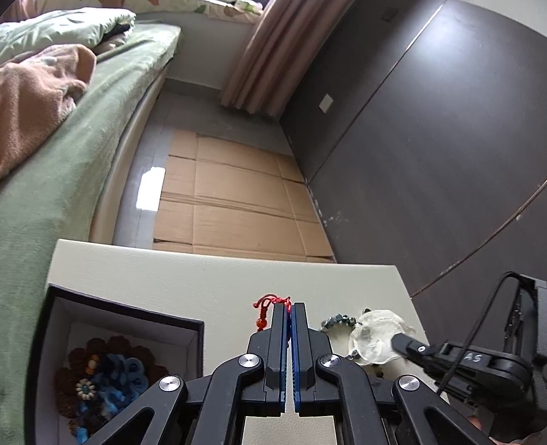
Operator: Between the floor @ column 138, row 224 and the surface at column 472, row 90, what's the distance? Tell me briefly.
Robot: Approximately 1116 millimeters.
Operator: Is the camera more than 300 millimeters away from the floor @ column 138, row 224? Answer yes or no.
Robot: Yes.
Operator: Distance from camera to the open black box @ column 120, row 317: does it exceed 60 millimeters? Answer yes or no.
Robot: Yes.
